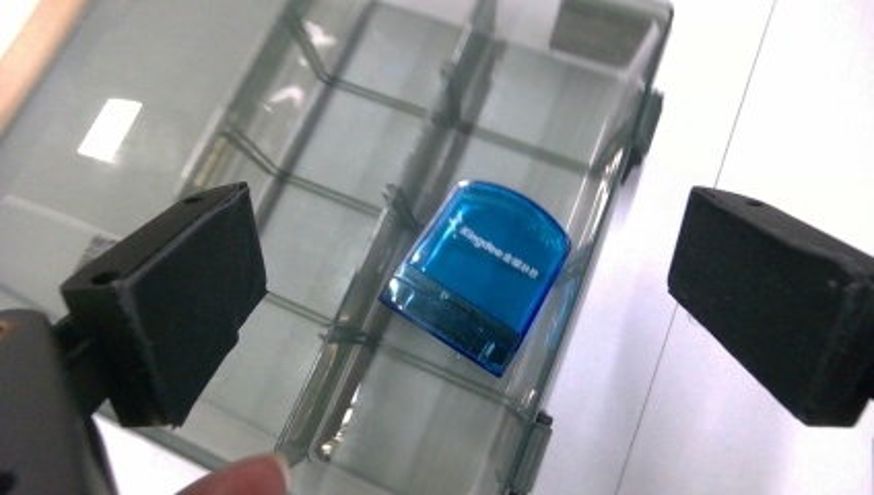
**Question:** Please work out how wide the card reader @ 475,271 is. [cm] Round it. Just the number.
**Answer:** 5

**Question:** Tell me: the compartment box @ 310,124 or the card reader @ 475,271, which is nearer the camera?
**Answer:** card reader

